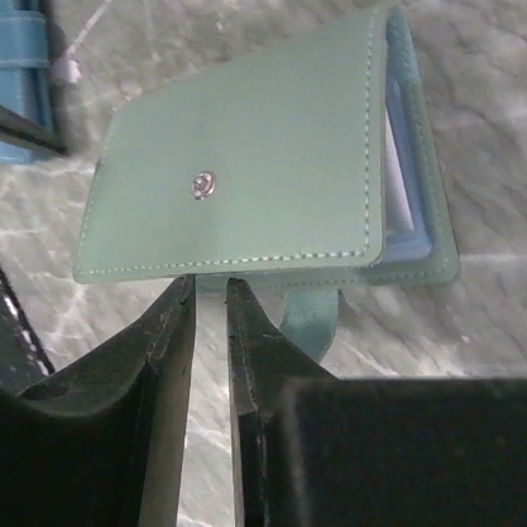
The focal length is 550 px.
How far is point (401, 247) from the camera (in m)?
0.154
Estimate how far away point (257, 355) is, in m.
0.089
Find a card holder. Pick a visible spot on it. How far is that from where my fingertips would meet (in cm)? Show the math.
Where the fingertips would meet: at (208, 290), depth ≈ 14.9 cm
Card holder: at (240, 192), depth ≈ 14.7 cm
Ahead = object depth - fingertip depth = 14.7 - 14.9 = -0.2 cm
Right of the fingertips ≈ 0.9 cm
Down from the fingertips ≈ -2.6 cm
Straight-line distance = √(ahead² + right² + down²) = √((-0.2)² + 0.9² + (-2.6)²) = 2.8 cm
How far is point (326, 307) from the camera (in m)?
0.185
